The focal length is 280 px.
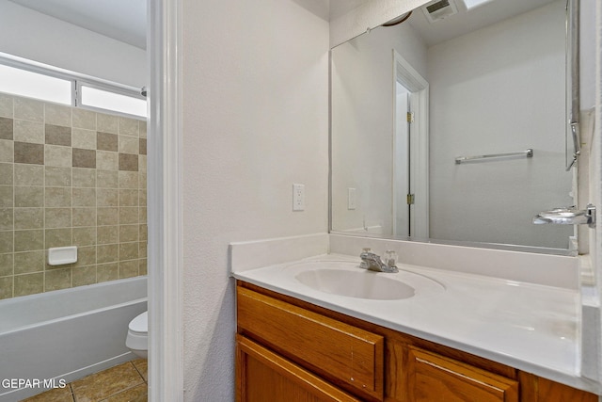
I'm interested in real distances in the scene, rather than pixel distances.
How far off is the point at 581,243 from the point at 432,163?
0.51 m

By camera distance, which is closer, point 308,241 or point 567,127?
point 567,127

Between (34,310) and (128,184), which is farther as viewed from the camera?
(128,184)

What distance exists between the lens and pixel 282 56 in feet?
3.91

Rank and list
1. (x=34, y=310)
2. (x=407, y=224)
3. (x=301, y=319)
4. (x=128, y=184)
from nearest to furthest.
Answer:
(x=301, y=319)
(x=407, y=224)
(x=34, y=310)
(x=128, y=184)

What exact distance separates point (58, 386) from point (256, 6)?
91.1 inches

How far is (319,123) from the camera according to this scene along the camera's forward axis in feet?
4.50

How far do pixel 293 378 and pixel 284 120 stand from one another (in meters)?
0.93

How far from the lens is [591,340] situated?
0.38 metres

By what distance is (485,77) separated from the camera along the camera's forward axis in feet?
3.28

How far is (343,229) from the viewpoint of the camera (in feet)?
4.54

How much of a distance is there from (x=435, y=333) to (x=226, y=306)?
710 mm

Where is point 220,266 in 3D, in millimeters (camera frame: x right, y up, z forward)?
(-279, -228, 987)

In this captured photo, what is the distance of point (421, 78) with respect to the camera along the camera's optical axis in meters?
1.16

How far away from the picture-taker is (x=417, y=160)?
1185 mm

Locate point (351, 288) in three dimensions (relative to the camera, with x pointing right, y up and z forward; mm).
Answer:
(192, -333, 1085)

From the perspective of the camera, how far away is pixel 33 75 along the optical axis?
203 cm

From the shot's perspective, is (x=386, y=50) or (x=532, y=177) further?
(x=386, y=50)

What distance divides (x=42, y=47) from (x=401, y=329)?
2.89m

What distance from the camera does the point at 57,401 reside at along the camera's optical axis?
1558 mm

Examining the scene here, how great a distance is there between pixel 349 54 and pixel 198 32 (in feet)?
2.46

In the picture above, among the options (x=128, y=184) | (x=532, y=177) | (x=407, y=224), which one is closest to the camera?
(x=532, y=177)

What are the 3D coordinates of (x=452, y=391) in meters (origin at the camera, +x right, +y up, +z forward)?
(0.27, -0.34, 0.51)
